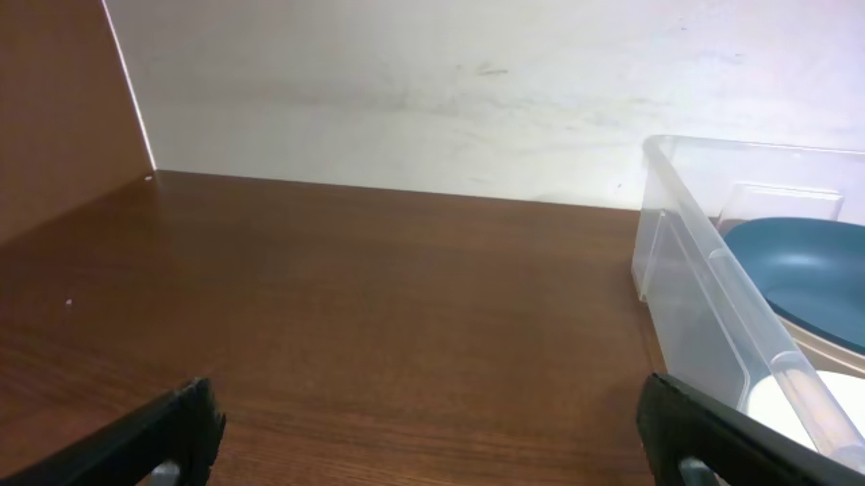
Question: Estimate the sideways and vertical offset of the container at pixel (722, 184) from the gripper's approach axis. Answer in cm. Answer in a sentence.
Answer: In the end effector's frame, pointing the fingers straight at the container at pixel (722, 184) calls for a shift of 28.2cm right and 6.3cm down.

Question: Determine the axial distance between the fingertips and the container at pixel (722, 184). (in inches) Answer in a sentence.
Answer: The gripper's remaining advance to be level with the container at pixel (722, 184) is 13.3in.

